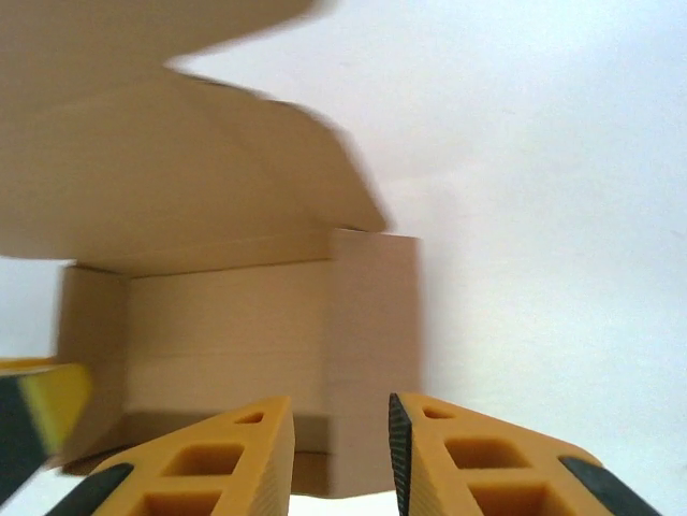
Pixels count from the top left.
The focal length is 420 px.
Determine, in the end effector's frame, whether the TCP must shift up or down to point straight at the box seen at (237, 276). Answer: Down.
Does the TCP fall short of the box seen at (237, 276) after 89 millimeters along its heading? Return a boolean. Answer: True
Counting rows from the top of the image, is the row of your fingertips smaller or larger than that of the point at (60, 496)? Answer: Smaller.
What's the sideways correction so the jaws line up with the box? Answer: 60 millimeters to the left.
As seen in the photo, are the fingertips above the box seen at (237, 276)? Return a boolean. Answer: False.
